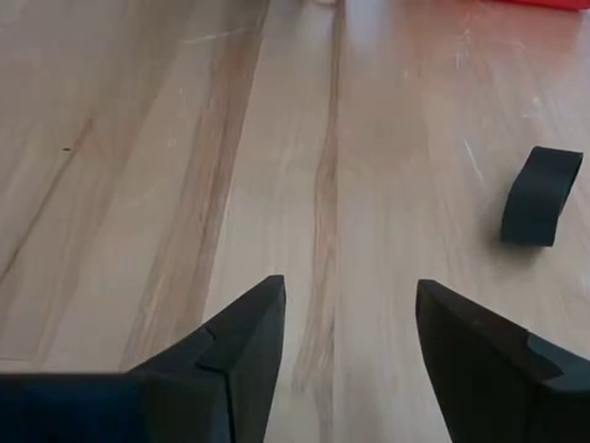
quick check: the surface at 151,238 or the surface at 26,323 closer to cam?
the surface at 26,323
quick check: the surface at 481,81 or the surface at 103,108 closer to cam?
the surface at 103,108
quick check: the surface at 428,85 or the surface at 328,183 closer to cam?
the surface at 328,183
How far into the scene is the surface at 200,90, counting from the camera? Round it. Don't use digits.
twenty-one centimetres
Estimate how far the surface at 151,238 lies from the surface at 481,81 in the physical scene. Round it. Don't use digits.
twenty centimetres
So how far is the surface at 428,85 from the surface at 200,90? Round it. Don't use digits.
thirteen centimetres
